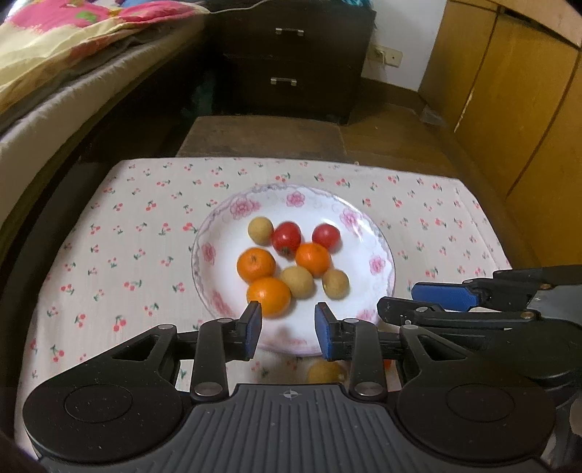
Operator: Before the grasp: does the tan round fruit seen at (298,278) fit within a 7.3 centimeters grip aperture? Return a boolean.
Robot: true
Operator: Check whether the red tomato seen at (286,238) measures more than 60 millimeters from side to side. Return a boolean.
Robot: false
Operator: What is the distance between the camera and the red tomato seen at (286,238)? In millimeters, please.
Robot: 258
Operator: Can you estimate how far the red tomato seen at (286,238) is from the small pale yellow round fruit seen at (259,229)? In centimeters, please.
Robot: 2.8
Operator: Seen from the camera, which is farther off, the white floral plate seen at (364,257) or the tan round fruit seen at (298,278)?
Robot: white floral plate
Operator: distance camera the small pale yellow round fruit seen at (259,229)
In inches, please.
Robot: 10.4
